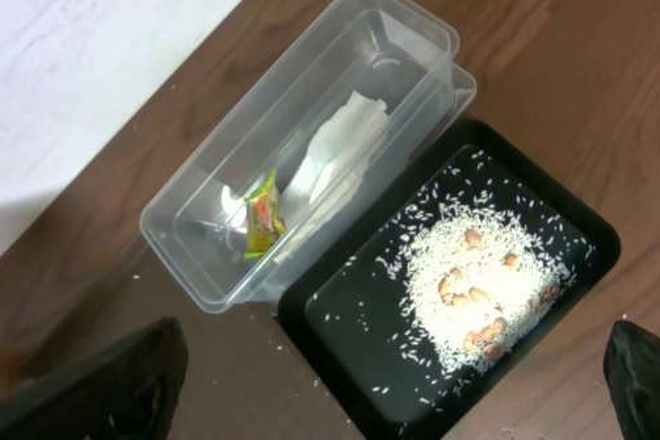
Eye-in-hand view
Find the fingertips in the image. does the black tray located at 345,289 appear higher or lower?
higher
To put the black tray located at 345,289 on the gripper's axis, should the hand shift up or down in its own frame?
down
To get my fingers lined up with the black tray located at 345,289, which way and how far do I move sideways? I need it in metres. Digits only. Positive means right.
-0.046
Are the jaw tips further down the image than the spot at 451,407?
no
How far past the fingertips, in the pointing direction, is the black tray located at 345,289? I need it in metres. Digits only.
0.281
